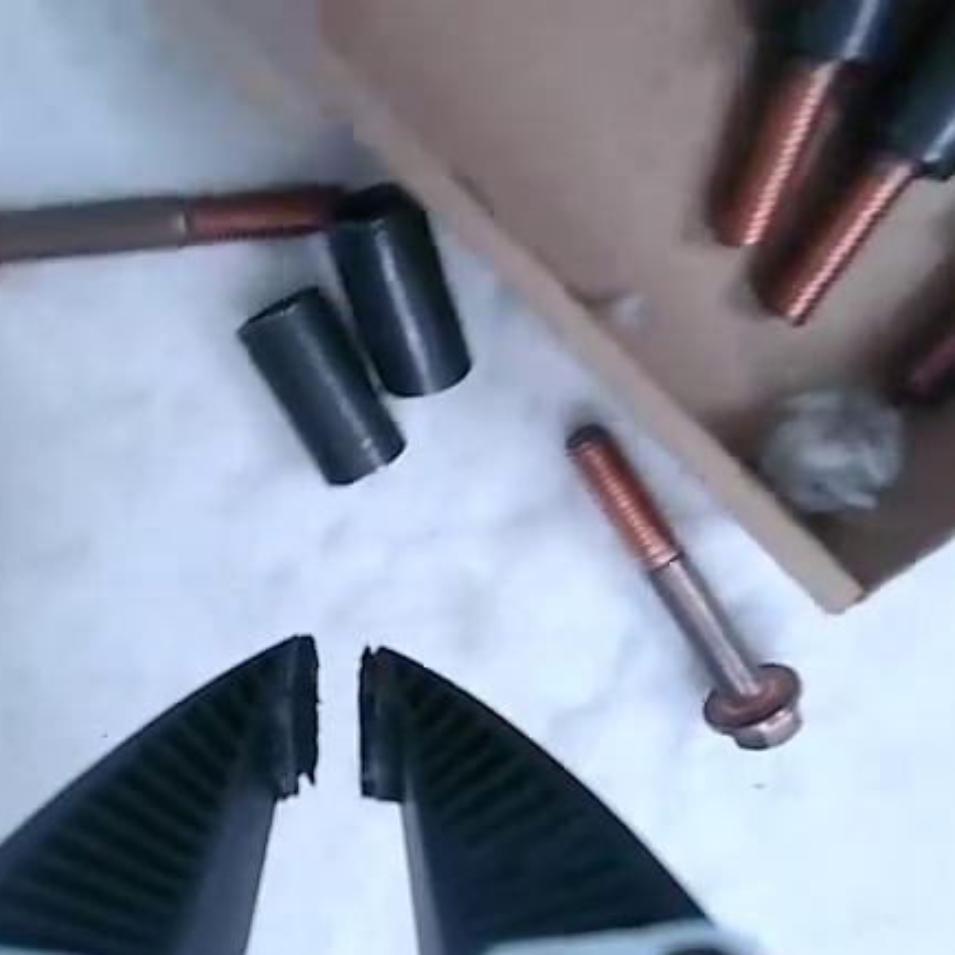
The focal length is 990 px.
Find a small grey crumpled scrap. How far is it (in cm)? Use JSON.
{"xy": [830, 446], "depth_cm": 18.8}
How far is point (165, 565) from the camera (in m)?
0.21
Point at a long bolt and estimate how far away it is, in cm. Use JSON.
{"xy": [93, 227], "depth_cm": 17.8}
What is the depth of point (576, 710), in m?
0.22
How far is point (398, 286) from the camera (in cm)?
17.4
